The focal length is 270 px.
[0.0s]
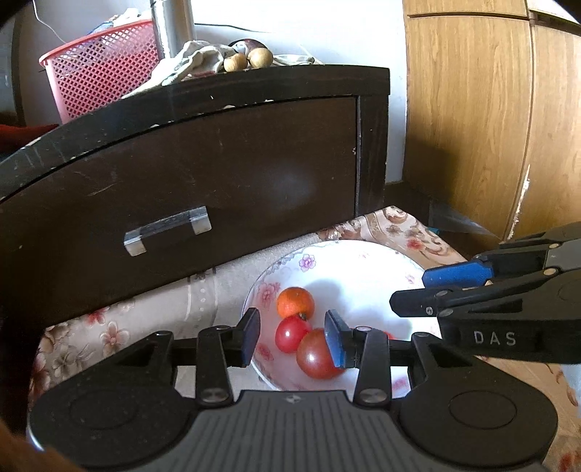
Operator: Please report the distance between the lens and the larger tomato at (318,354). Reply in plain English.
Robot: The camera is separated from the larger tomato at (318,354) by 19.0 centimetres.
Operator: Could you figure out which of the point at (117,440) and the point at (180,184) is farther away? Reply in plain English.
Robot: Depth comparison of the point at (117,440) and the point at (180,184): the farther is the point at (180,184).
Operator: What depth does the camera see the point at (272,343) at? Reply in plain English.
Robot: Looking through the camera, the point at (272,343) is about 22.9 centimetres away.
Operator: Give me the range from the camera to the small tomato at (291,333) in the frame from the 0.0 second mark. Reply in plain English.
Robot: The distance from the camera to the small tomato at (291,333) in the frame from the 0.0 second mark comes out to 21.3 centimetres.
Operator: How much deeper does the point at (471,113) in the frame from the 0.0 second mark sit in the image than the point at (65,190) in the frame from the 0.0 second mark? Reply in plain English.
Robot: From the viewpoint, the point at (471,113) in the frame from the 0.0 second mark is farther than the point at (65,190) in the frame from the 0.0 second mark by approximately 33.7 centimetres.
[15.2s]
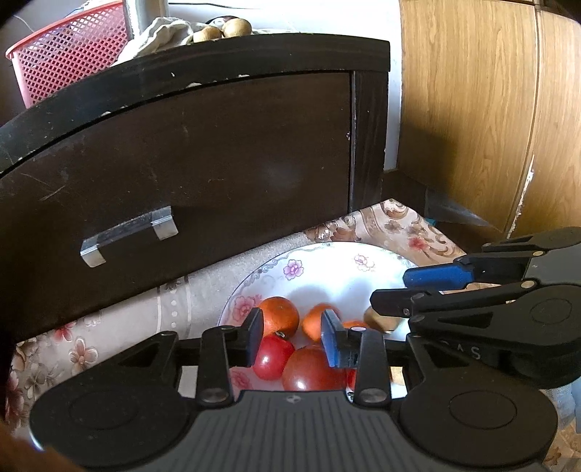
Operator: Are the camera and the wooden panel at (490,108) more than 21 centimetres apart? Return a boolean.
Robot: true
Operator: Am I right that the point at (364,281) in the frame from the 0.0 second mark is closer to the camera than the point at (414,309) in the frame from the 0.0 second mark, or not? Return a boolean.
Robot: false
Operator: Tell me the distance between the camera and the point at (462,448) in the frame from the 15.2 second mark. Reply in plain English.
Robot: The depth of the point at (462,448) in the frame from the 15.2 second mark is 3.6 centimetres.
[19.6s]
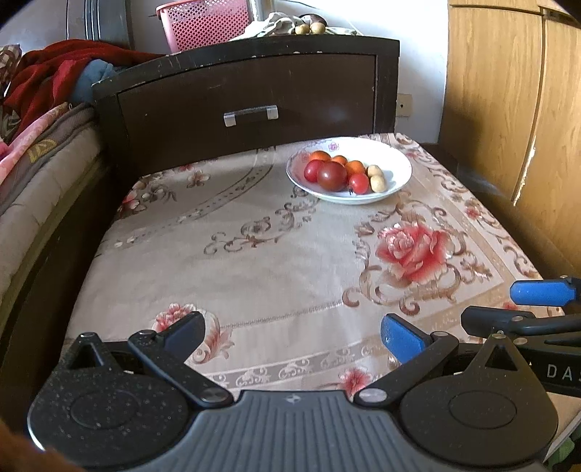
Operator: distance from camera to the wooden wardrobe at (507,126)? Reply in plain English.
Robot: The wooden wardrobe at (507,126) has a depth from the camera of 53.4 centimetres.
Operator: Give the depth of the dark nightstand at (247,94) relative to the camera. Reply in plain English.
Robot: The dark nightstand at (247,94) is at a depth of 39.2 centimetres.
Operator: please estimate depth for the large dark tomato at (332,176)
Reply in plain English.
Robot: The distance from the camera to the large dark tomato at (332,176) comes out to 34.3 centimetres.
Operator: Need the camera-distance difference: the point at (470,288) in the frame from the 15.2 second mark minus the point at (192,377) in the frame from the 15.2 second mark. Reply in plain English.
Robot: The distance from the camera to the point at (470,288) in the frame from the 15.2 second mark exceeds that to the point at (192,377) in the frame from the 15.2 second mark by 3.4 centimetres.
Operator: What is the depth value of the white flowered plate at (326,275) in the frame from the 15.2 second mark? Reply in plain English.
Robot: The white flowered plate at (326,275) in the frame from the 15.2 second mark is at a depth of 24.6 centimetres.
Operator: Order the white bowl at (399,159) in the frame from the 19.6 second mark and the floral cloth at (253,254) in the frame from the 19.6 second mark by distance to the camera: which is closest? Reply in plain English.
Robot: Comparing the white bowl at (399,159) in the frame from the 19.6 second mark with the floral cloth at (253,254) in the frame from the 19.6 second mark, the nearer to the camera is the floral cloth.
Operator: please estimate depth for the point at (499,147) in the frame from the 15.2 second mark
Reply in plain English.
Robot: The point at (499,147) in the frame from the 15.2 second mark lies at roughly 46.2 centimetres from the camera.
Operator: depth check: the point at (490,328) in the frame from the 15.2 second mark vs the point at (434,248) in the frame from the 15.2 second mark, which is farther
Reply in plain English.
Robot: For the point at (490,328) in the frame from the 15.2 second mark versus the point at (434,248) in the frame from the 15.2 second mark, the deeper object is the point at (434,248) in the frame from the 15.2 second mark.
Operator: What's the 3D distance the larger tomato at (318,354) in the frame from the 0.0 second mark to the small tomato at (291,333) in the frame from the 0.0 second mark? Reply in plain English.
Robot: The distance of the larger tomato at (318,354) in the frame from the 0.0 second mark from the small tomato at (291,333) in the frame from the 0.0 second mark is about 3.2 centimetres.
